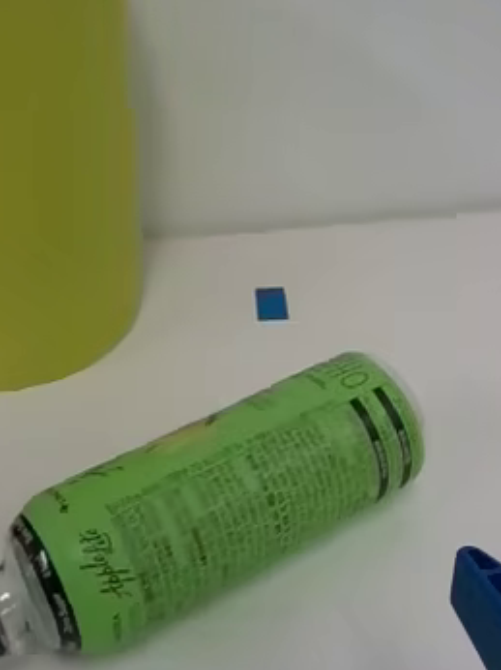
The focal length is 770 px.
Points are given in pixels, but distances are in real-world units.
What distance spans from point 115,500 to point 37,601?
4.3 centimetres

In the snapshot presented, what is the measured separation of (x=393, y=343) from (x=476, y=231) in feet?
0.511

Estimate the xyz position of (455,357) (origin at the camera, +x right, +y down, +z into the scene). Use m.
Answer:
(0.113, 0.013, 0.438)

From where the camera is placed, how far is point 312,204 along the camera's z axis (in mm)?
575

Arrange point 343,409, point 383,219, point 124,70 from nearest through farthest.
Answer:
point 343,409 → point 124,70 → point 383,219

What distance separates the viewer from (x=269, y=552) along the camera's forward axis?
29.2cm

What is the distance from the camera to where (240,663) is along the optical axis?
0.280m

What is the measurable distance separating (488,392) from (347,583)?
0.489ft

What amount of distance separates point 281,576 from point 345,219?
33.3 centimetres

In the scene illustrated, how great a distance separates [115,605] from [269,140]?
37.3cm

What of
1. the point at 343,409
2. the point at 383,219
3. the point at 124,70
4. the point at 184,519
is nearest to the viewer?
the point at 184,519

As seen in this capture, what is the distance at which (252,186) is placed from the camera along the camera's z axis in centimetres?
56.2

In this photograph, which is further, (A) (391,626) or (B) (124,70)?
(B) (124,70)

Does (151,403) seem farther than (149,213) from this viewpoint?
No

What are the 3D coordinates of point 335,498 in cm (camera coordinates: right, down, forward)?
(3.3, 6.4, 30.2)

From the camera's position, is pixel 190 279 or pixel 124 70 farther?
pixel 190 279

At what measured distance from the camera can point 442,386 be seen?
416 mm

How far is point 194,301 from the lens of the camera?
1.626 feet

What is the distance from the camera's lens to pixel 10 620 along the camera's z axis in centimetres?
25.6

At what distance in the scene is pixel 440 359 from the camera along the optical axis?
1.432 feet

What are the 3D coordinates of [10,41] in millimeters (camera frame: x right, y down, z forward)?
(-101, -123, 314)

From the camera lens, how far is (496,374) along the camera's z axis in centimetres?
42.3

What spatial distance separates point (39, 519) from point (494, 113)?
43.7 centimetres
